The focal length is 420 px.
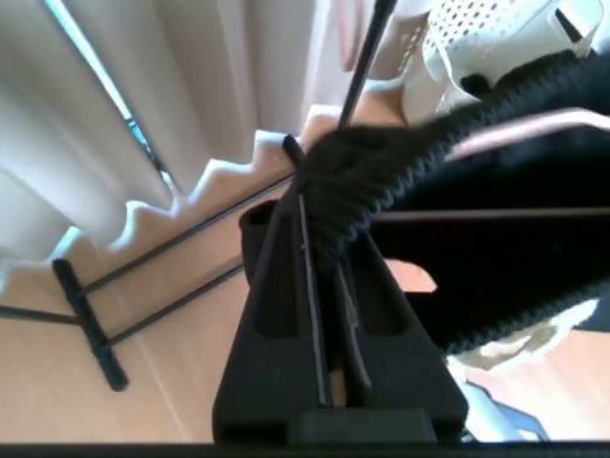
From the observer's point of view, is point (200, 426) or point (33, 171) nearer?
point (33, 171)

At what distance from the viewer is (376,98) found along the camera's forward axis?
138.8cm

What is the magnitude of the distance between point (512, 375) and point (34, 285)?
137.7cm

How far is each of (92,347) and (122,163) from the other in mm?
517

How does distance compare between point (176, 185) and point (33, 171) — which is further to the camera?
point (176, 185)

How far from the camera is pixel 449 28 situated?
1.271m

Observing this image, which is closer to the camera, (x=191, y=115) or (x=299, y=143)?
(x=191, y=115)

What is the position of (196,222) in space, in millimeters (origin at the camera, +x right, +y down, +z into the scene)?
(-329, -20, 1231)

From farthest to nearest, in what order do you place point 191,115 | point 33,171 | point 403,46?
point 403,46, point 191,115, point 33,171

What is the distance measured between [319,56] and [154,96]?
498 mm

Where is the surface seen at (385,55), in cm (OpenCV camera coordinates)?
(23.7, -51.2, 122.9)

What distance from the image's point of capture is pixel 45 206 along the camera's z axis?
3.082 ft

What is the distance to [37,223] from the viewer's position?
0.988 meters

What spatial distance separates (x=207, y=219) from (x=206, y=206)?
45 millimetres

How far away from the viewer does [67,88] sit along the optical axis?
669 mm

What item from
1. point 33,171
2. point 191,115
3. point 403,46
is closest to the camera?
point 33,171

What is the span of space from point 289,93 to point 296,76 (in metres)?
0.076

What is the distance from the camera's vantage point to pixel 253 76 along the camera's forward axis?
1.022 m

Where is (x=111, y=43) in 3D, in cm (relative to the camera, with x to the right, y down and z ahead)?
(-29.8, -28.4, 61.5)

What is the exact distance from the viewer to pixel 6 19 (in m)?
0.521

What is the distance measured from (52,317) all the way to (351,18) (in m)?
0.984

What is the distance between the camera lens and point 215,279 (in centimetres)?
117.3

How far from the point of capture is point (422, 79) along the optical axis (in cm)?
116.5
